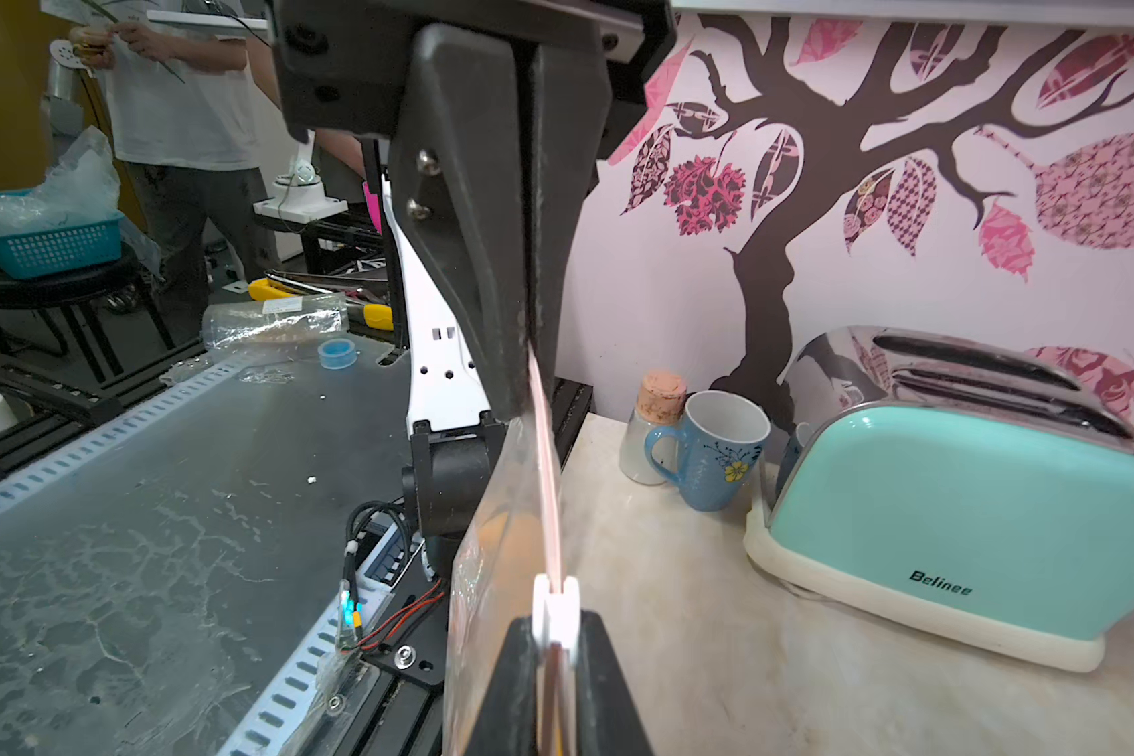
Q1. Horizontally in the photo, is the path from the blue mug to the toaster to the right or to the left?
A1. Right

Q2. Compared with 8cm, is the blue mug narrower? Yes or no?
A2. No

